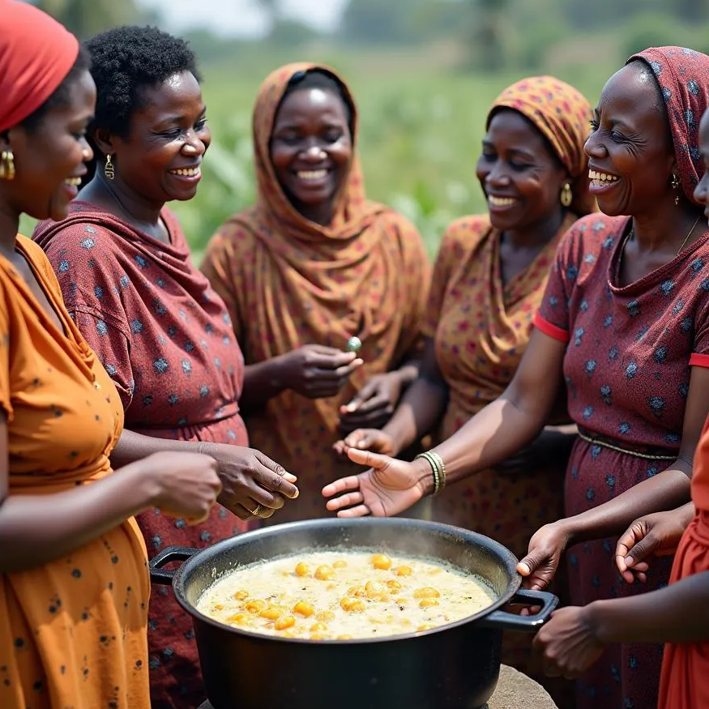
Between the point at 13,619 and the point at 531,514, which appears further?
the point at 531,514

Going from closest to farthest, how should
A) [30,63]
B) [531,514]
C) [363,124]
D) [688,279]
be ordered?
[30,63]
[688,279]
[531,514]
[363,124]

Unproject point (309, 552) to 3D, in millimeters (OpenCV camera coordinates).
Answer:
(-145, 643, 3249)

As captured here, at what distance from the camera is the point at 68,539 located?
2214 millimetres

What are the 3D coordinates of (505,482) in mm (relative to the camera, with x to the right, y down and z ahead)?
(620, 527, 4095)

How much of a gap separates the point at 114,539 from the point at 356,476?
1.07 metres

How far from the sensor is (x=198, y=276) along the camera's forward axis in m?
3.57

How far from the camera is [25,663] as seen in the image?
2.28 m

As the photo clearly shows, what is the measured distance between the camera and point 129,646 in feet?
8.37

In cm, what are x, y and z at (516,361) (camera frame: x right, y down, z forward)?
(65, 3, 399)

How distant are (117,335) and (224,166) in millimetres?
7307

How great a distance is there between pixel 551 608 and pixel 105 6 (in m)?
46.0

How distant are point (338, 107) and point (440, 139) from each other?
22.8 meters

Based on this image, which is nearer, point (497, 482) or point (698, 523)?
point (698, 523)

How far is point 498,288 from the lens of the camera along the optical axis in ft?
13.6

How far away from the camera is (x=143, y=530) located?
3.37 meters

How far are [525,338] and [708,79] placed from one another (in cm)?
127

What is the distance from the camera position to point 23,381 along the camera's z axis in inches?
86.5

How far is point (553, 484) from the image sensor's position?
4.07 meters

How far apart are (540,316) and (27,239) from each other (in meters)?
1.85

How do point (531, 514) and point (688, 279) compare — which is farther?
point (531, 514)

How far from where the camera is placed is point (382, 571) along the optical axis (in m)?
3.12

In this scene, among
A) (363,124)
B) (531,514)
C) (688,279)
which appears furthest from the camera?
(363,124)
